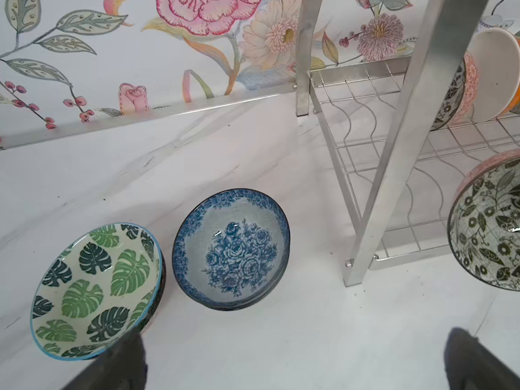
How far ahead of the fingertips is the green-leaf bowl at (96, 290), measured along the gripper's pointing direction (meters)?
0.177 m.
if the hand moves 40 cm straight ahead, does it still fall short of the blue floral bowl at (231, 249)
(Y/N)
N.
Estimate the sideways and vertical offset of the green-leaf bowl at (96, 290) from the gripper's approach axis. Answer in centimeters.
Left 21.4 cm, then down 16.4 cm.
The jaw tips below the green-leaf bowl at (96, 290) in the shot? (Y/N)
Y.
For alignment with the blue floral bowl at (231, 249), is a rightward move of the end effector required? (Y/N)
N.
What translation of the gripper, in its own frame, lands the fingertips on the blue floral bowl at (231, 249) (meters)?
Left 0.073 m, then down 0.139 m, then forward 0.210 m.
